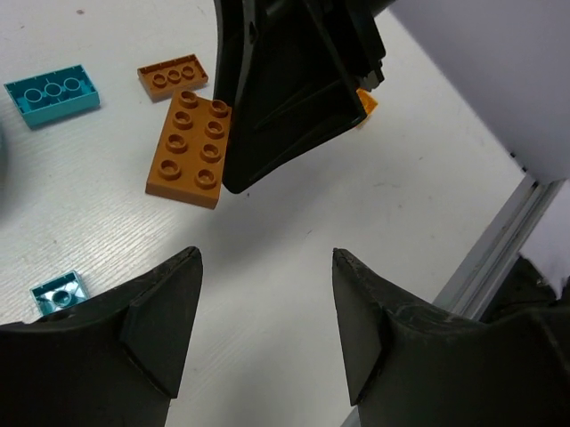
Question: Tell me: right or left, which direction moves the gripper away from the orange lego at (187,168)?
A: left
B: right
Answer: B

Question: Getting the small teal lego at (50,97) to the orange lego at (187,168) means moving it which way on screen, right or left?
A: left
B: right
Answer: B

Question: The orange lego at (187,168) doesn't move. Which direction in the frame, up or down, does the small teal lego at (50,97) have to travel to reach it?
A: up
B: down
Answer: B

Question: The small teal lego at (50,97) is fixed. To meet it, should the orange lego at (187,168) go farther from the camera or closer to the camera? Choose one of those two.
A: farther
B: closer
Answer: A

